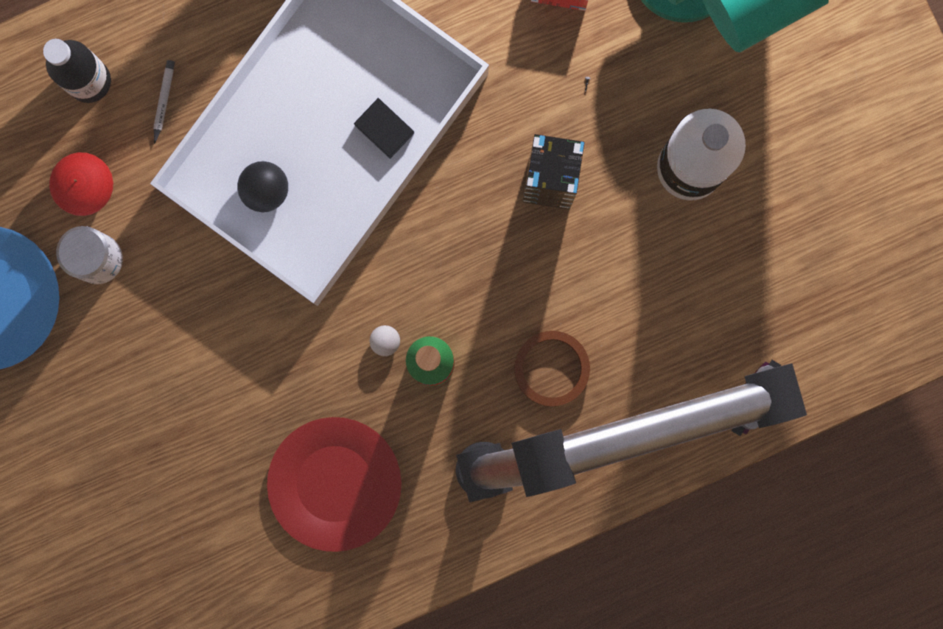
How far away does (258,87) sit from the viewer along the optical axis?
115.60 inches

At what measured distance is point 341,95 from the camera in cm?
293.6

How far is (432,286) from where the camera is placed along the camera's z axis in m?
2.93

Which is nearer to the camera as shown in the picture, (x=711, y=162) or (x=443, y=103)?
(x=711, y=162)

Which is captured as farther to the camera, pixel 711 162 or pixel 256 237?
pixel 256 237

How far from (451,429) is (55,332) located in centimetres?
53.5

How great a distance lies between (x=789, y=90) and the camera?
293.8cm

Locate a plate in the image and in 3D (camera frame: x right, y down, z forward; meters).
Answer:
(334, 484), at (-0.179, 0.222, 2.909)

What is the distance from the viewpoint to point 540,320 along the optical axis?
115.10 inches

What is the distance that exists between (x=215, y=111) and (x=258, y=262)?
0.697 feet

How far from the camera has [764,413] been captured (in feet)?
8.14

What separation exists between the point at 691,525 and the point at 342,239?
1118mm

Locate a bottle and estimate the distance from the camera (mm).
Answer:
(76, 70), 2773 mm

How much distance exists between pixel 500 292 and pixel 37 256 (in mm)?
607

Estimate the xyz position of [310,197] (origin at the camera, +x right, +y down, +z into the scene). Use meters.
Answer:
(-0.212, -0.154, 2.929)

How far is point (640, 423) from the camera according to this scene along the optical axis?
7.969 ft

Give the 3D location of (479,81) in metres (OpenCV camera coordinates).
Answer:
(0.010, -0.303, 2.893)

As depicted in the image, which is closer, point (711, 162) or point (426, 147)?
point (711, 162)

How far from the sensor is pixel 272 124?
115.50 inches
